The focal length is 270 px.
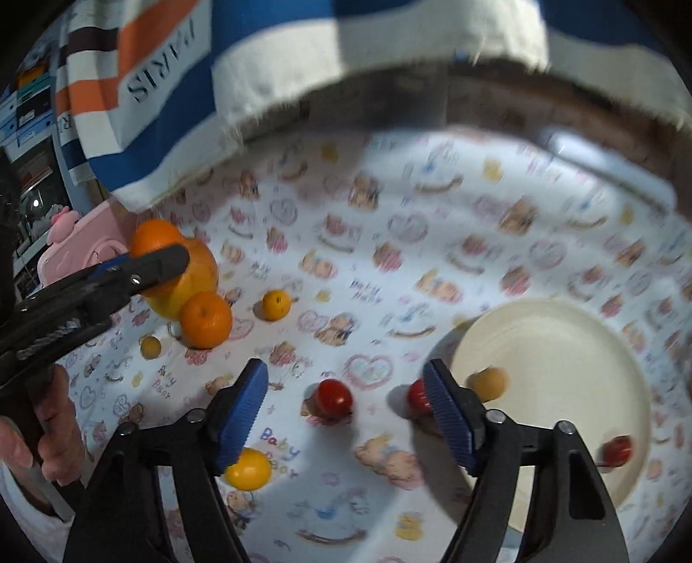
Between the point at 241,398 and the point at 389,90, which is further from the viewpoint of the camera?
the point at 389,90

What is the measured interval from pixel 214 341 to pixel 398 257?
7.46 inches

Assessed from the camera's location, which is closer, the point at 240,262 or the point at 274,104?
the point at 274,104

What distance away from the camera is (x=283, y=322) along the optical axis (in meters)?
0.239

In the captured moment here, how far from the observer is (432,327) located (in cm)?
21.8

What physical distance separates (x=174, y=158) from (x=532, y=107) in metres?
0.396

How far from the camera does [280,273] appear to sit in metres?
0.298

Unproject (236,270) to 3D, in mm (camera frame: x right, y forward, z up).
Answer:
(-138, 313, 27)

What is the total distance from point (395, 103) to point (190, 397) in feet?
0.984

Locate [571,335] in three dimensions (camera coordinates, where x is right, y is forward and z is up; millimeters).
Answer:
(203, 172, -39)

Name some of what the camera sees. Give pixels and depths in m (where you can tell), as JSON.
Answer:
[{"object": "small red fruit", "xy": [331, 396], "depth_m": 0.160}, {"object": "plate", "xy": [583, 346]}]

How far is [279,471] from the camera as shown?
13.8 centimetres

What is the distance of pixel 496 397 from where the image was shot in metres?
0.145

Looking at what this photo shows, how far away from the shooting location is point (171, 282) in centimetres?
14.1

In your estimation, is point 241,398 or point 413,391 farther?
point 413,391

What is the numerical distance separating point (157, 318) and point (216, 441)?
26.8 cm

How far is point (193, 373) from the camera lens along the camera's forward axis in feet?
0.653

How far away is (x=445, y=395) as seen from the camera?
3.47 inches
